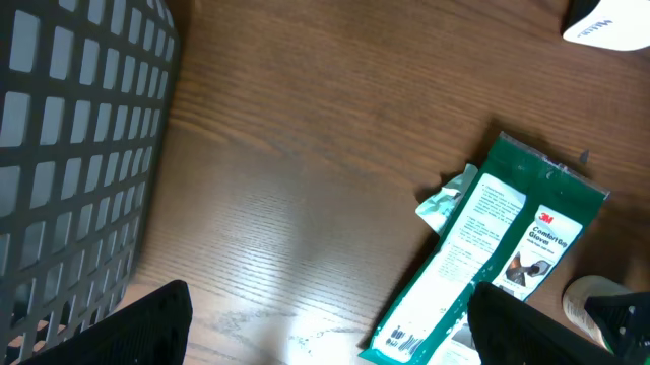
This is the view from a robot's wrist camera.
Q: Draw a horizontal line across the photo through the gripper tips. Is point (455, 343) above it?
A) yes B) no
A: B
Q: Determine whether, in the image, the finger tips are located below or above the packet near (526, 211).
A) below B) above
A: A
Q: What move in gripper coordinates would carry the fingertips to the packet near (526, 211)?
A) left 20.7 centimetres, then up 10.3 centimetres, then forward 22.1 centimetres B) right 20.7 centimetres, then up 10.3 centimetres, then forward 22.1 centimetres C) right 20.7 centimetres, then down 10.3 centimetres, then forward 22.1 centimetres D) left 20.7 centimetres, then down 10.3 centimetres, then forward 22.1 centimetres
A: C
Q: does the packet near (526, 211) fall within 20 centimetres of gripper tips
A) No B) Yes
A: A
